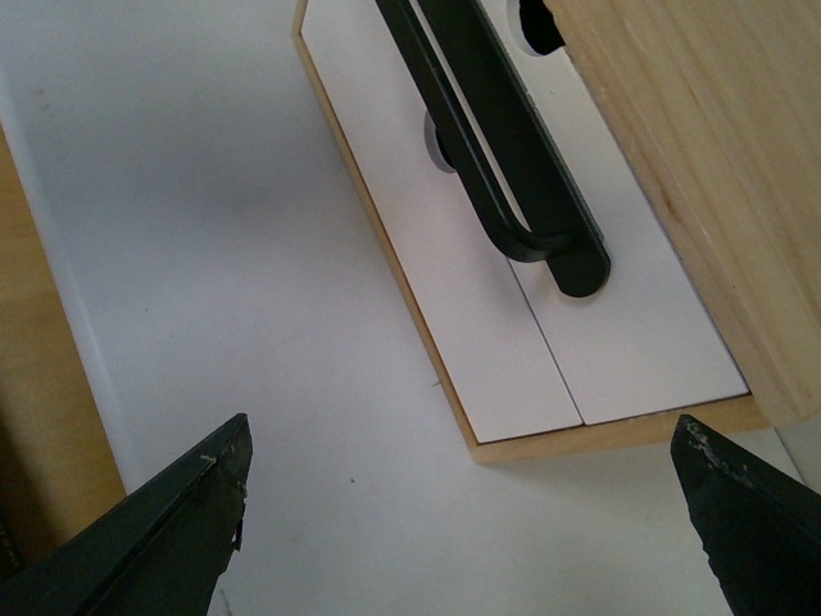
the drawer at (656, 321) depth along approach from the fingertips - 8.4 centimeters
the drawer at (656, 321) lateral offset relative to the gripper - right: 8.1 centimeters
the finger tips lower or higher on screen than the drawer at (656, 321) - lower
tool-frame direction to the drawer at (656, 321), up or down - down
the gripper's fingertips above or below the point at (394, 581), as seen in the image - above
